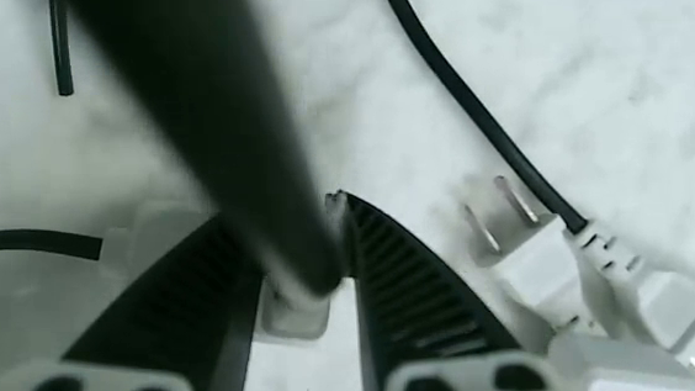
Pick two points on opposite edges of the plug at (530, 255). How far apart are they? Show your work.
True span ≈ 4.1 cm
Edge pixels: (498, 177), (561, 330)
Apparent span = √((561 − 498)² + (330 − 177)²) = 165 px
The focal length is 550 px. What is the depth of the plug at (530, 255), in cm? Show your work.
Depth = focal length × true span / apparent span = 550 × 4.1 / 165 = 13.7 cm
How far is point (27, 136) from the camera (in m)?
0.144
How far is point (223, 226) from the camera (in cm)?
12.1
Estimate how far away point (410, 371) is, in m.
0.080
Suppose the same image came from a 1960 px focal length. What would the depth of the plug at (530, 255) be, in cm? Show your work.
Depth = focal length × true span / apparent span = 1960 × 4.1 / 165 = 48.7 cm
